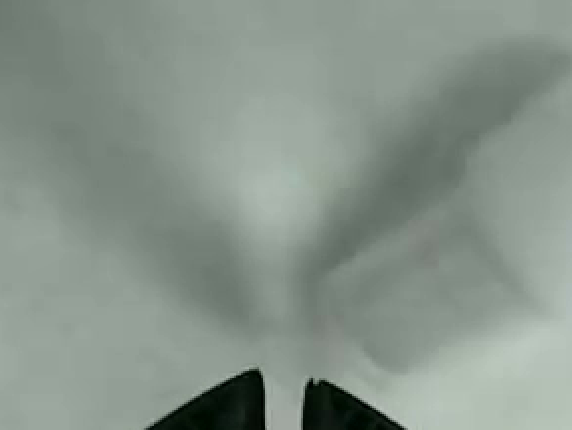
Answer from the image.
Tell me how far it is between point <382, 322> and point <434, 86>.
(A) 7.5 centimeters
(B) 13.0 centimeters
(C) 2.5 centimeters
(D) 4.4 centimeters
D
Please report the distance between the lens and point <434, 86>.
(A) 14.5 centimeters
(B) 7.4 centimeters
A
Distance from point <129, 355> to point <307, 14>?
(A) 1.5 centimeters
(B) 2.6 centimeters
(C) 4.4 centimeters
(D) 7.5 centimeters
D
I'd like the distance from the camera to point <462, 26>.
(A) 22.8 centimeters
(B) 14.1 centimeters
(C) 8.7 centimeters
B
